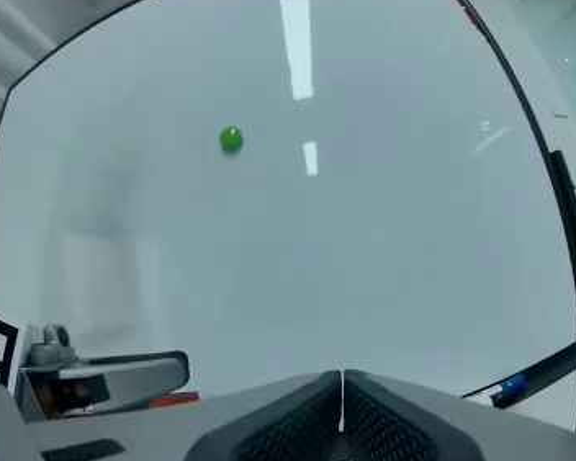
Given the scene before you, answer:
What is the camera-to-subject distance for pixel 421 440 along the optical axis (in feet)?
0.175

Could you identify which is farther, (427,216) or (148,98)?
(148,98)

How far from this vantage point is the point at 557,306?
21.5cm

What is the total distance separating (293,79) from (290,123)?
7.6 cm

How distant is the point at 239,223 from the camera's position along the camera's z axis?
30.9 cm

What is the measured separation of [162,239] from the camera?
0.325 m

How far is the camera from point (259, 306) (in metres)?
0.289

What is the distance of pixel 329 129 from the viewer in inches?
12.23

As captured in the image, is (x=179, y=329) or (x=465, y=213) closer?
(x=465, y=213)

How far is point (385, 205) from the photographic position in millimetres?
283

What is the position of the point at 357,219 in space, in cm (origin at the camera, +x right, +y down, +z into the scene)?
(8.2, -1.3, 28.6)

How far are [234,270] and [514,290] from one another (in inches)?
14.40

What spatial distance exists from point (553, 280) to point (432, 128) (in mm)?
288

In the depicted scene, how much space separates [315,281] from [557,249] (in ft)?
1.187

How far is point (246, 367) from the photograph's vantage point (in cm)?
28.0

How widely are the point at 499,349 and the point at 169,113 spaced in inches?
22.62

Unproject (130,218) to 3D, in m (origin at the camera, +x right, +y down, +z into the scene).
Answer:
(-0.225, -0.019, 0.340)

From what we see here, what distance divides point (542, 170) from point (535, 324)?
0.237m

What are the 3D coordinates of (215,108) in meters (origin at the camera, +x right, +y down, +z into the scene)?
(-0.108, -0.173, 0.344)

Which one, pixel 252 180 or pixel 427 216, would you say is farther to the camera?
pixel 252 180

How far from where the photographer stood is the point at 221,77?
1.159 feet
